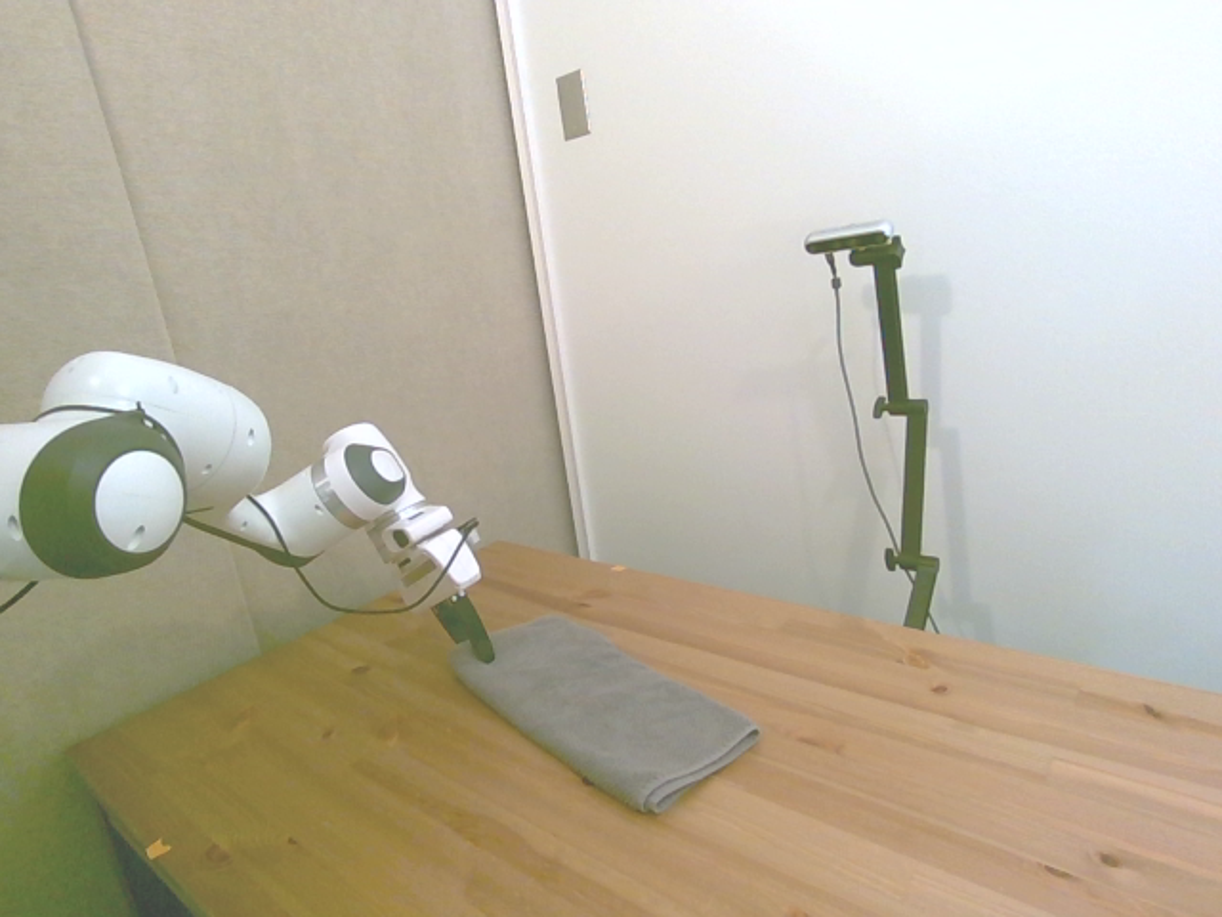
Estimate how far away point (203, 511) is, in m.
0.715
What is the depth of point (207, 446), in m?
0.632
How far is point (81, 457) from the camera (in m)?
0.474
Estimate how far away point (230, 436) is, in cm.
65.5
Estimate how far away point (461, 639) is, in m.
1.010
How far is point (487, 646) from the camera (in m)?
0.970
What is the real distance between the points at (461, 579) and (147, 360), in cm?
42.1
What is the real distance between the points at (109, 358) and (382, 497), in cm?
34.8
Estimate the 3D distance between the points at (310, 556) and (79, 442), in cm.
44.5
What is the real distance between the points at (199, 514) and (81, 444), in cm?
26.1
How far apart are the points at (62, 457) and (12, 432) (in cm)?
5.9
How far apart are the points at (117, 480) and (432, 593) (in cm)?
52.2
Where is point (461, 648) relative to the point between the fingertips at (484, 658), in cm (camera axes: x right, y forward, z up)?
-3.2, 1.2, 1.0
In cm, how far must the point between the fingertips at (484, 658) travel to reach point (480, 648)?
3.7
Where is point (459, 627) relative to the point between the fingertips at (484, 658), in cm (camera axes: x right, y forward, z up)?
-3.6, 1.9, 3.6
